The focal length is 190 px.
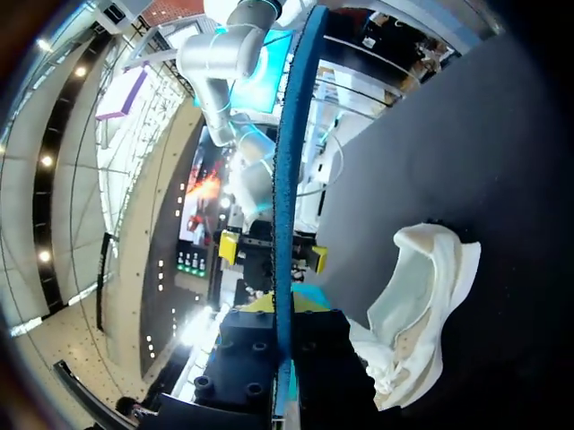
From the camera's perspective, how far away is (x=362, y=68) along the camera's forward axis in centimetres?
128.4

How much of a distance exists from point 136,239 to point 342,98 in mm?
6526

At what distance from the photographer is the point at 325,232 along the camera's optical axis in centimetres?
88.6

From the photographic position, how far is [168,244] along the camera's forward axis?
587.0cm

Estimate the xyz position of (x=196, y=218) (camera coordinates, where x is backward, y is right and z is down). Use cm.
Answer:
(-628.5, -316.6, -4.8)

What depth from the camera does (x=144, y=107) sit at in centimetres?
338.5

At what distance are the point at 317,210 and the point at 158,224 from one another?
19.428 feet

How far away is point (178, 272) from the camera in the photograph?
6357 millimetres

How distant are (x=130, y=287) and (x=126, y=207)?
260.3 cm

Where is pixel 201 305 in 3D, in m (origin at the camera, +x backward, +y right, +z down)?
(-6.448, -3.330, 3.433)

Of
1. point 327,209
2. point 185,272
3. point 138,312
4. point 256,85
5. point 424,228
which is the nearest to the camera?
point 424,228

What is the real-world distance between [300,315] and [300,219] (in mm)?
1608

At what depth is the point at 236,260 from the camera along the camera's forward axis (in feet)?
0.634

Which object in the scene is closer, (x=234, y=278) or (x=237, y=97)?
(x=237, y=97)

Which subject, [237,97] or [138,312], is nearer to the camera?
[237,97]

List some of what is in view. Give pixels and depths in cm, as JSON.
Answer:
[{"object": "insole", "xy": [286, 171], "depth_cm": 5.6}]

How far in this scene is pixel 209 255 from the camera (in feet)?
21.595

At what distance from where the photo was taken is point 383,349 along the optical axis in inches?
5.41
